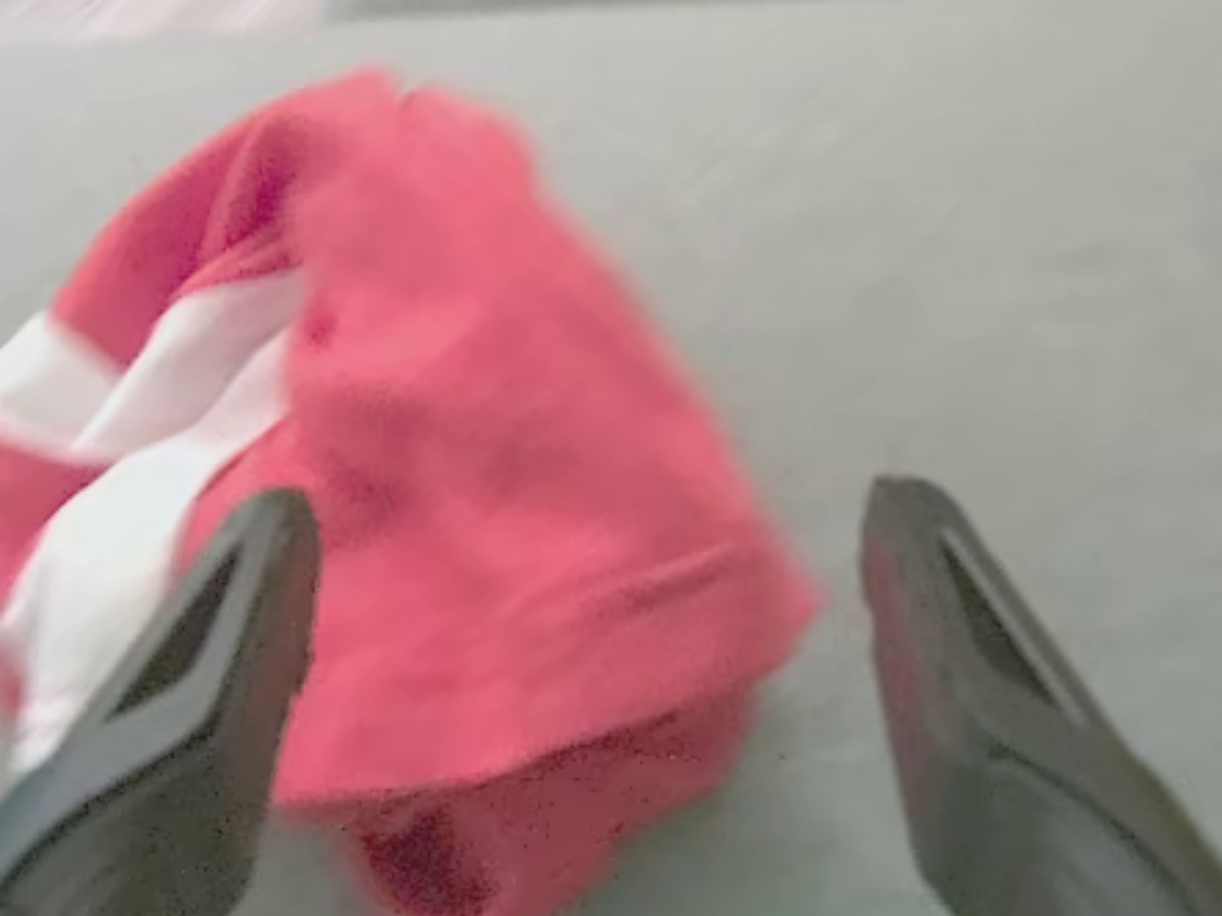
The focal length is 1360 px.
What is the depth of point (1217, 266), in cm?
29.8
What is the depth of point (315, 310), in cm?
21.5
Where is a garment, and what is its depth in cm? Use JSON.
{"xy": [340, 326], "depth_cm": 20.4}
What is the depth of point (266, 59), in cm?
51.0
